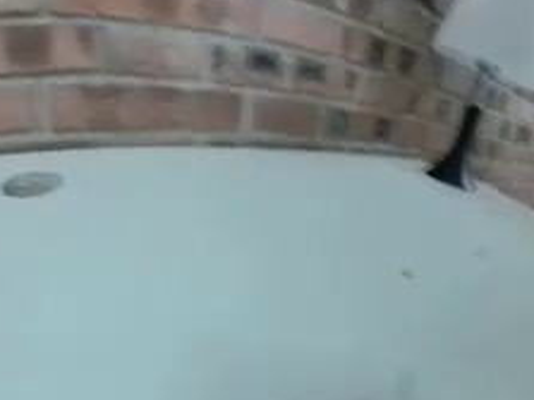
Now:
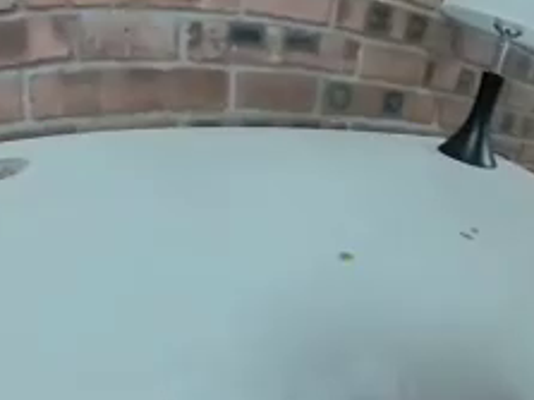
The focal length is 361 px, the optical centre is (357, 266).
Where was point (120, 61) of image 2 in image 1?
[144, 77]
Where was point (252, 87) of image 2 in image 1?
[264, 111]
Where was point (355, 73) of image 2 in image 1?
[353, 101]
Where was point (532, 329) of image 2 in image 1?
out of view
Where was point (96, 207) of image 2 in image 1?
[161, 227]
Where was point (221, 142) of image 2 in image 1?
[243, 163]
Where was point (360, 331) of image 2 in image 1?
[437, 330]
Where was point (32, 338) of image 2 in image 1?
[165, 358]
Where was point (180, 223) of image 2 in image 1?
[252, 244]
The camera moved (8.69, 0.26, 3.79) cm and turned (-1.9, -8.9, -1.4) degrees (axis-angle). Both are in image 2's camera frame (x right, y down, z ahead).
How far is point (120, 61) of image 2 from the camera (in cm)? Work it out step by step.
Match in image 1: (144, 77)
Lens distortion: too large to triangulate
Estimated depth ≈ 33.2 cm
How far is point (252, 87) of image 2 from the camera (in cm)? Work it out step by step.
Match in image 1: (264, 111)
Lens distortion: too large to triangulate
Estimated depth ≈ 43.3 cm
